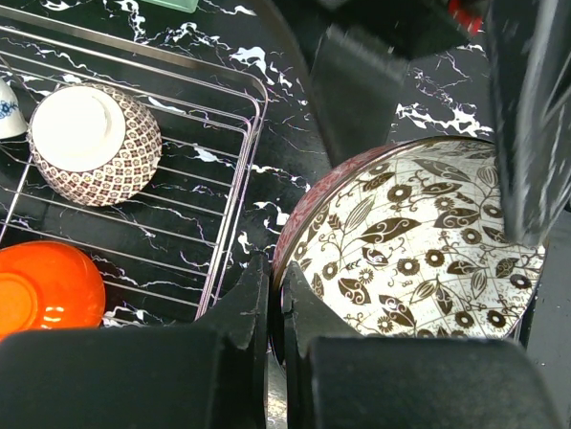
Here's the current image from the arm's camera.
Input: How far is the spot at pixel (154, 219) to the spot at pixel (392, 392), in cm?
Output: ~37.3 cm
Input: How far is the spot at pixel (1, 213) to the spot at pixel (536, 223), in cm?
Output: ~44.2 cm
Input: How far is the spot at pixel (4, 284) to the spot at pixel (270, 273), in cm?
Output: ~26.1 cm
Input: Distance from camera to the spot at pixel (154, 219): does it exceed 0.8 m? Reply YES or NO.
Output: NO
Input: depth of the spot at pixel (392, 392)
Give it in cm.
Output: ~3.8 cm
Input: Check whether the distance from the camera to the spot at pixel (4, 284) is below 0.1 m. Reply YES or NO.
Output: NO
